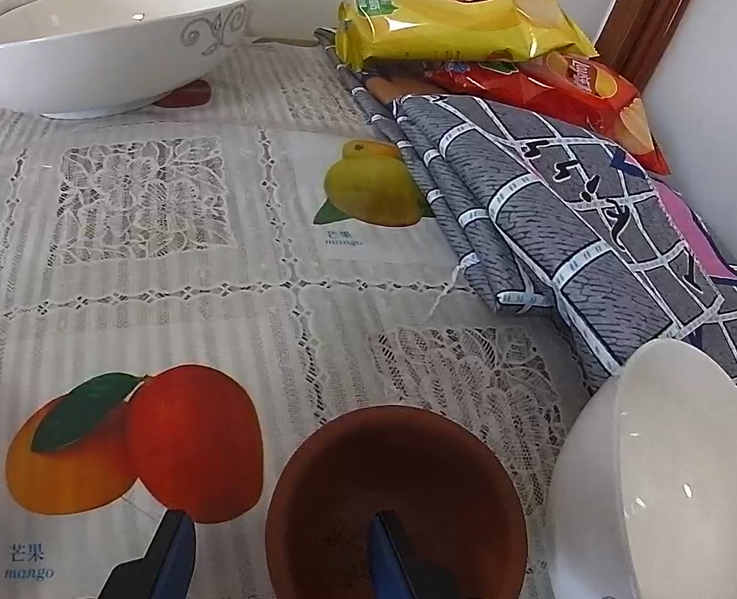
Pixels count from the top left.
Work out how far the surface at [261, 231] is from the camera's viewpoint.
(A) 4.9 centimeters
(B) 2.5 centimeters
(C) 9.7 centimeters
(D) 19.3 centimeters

D

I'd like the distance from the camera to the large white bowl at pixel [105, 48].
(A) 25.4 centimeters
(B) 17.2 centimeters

B

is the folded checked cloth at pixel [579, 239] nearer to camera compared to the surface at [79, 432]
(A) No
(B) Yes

A

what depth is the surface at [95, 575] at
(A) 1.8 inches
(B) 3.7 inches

B

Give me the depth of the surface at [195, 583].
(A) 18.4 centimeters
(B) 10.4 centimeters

B

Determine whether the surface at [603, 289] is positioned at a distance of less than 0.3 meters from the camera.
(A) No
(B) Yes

B

